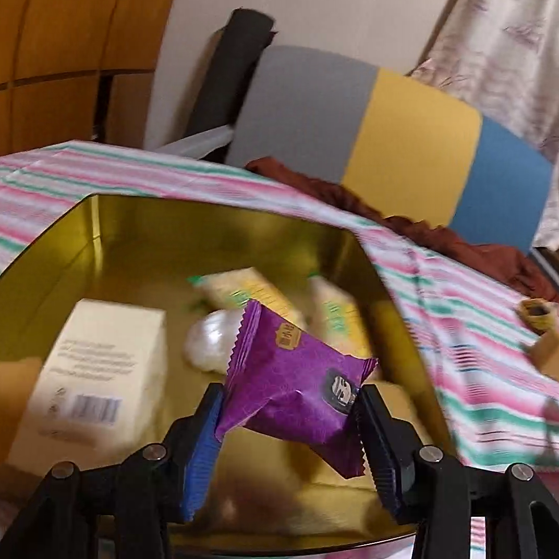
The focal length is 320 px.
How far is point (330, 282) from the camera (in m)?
0.324
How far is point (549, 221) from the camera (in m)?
1.015
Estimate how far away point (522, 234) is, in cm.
92.4
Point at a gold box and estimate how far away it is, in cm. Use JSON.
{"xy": [117, 248], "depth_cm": 28.2}
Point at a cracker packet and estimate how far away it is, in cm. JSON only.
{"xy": [291, 387], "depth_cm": 10.0}
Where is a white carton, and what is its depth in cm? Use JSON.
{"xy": [88, 413], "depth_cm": 10.1}
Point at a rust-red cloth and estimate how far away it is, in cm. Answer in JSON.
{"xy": [506, 265], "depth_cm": 61.1}
